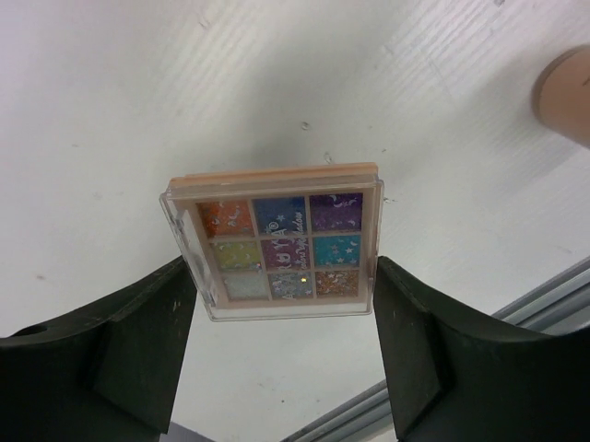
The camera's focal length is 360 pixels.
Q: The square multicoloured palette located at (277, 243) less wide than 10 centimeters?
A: Yes.
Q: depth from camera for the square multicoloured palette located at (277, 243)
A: Close to 134 millimeters.
